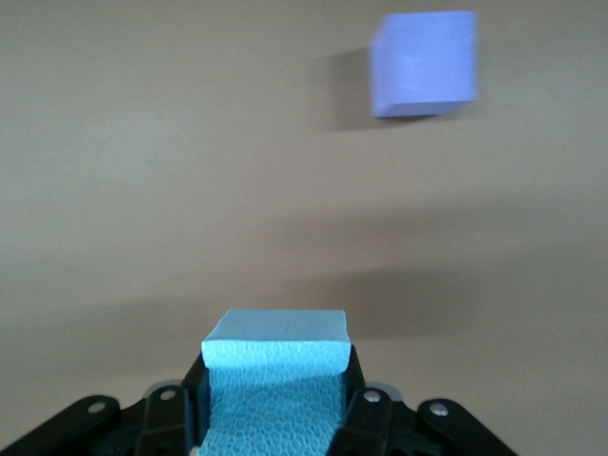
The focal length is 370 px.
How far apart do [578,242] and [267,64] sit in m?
0.327

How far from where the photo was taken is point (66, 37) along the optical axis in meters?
0.298

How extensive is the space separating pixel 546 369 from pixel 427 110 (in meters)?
0.279

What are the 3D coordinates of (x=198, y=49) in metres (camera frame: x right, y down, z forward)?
(-0.090, -0.150, 0.304)

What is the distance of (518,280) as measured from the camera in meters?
0.344

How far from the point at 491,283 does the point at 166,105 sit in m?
0.333

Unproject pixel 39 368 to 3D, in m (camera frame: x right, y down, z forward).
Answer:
(-0.245, 0.127, 0.335)

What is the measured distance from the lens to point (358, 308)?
34.2 cm

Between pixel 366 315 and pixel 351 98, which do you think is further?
pixel 366 315

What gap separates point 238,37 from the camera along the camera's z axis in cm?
30.4

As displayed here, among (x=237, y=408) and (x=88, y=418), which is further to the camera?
(x=237, y=408)

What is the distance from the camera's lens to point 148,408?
110 millimetres

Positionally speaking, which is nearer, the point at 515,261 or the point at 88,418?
the point at 88,418

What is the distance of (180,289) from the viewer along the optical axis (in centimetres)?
33.2

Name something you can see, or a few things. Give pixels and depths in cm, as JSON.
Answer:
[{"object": "blue block", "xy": [275, 375], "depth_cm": 13.6}]

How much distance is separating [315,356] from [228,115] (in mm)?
238

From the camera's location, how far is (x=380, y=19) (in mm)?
306

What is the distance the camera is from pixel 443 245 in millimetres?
336
